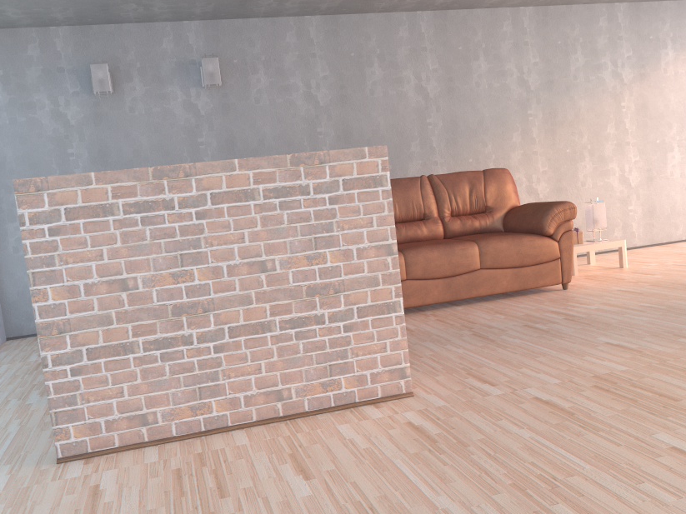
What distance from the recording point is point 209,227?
2864 mm

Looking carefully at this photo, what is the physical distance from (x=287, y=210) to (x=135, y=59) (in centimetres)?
392

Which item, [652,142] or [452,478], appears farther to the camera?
[652,142]

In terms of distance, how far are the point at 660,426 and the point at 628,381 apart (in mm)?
567

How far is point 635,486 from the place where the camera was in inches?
78.1

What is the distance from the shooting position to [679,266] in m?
5.92

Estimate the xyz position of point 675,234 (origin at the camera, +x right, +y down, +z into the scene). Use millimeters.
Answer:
(3488, -236, 7653)

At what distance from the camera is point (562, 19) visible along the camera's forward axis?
7196 mm

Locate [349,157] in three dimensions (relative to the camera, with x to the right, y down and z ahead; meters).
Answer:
(0.03, -0.40, 2.99)

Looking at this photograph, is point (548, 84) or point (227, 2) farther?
point (548, 84)

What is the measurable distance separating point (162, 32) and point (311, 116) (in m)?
1.42

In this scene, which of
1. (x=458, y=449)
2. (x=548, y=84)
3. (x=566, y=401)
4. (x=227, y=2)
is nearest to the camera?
(x=458, y=449)

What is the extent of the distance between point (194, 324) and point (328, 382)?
592mm

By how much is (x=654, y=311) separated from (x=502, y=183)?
205 cm

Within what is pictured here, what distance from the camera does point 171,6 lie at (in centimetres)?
584

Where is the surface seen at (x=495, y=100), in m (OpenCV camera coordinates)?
(1.46, -1.50, 7.07)

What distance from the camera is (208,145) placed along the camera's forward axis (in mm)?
6432

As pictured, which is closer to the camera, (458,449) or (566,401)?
(458,449)

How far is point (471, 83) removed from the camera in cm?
700

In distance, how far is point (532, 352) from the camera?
3624 millimetres

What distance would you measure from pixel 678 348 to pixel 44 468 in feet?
9.03

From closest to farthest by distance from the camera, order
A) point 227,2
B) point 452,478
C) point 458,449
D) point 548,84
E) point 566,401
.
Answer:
point 452,478 → point 458,449 → point 566,401 → point 227,2 → point 548,84

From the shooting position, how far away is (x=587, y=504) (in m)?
1.91
